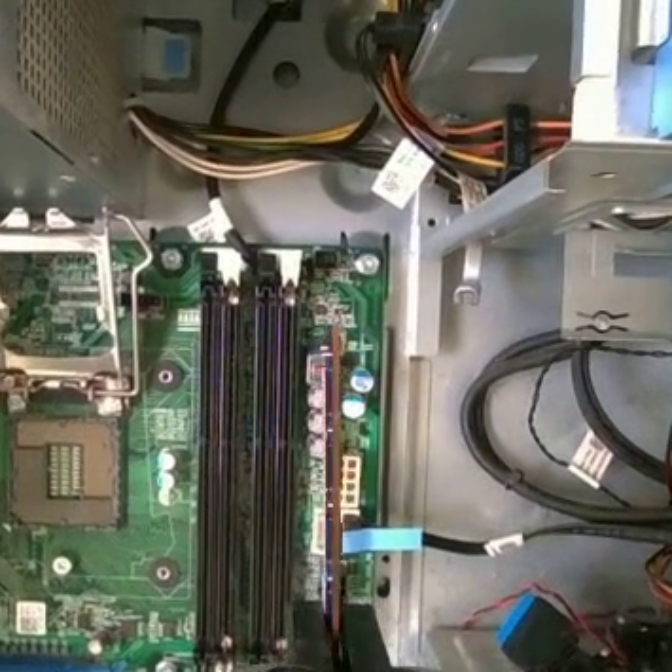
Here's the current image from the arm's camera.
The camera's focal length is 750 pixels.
**9 centimeters: is the processor socket wider than that?**
No

**How far from the camera would you say the green motherboard is?**
The camera sees the green motherboard at a depth of 28.7 centimeters.

**depth of the processor socket**
From the lens, the processor socket is about 28.3 centimeters away.

